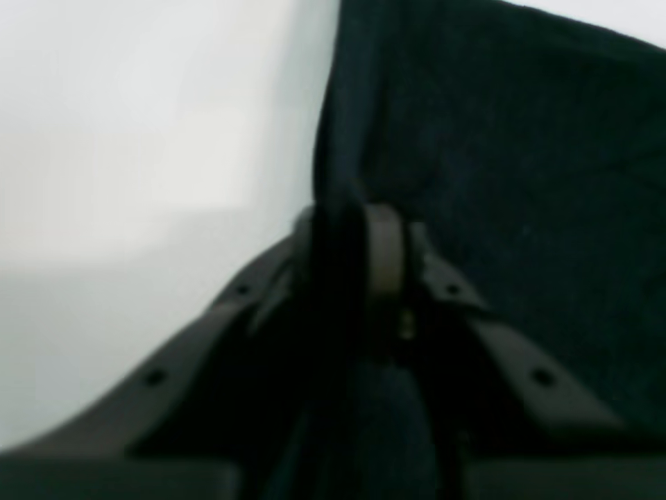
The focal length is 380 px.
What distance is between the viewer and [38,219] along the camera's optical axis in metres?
0.145

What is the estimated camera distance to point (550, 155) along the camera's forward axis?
0.491 feet

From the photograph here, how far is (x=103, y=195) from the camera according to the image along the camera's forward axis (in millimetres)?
147

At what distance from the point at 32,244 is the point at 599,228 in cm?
21.8

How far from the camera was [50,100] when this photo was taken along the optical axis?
0.505ft

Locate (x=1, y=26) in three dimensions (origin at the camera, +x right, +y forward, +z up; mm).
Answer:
(-137, 161, 92)

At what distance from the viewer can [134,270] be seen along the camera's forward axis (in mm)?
141

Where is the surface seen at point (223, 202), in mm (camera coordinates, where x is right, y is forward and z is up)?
(-41, 146, 18)

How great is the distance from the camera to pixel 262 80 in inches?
6.09

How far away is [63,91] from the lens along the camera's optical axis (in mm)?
155

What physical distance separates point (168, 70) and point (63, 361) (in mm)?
117

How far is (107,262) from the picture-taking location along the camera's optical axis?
14.1cm

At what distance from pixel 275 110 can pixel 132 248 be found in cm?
7.6

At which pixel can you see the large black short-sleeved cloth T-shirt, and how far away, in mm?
[561,194], 148 mm

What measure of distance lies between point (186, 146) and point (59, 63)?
64 mm
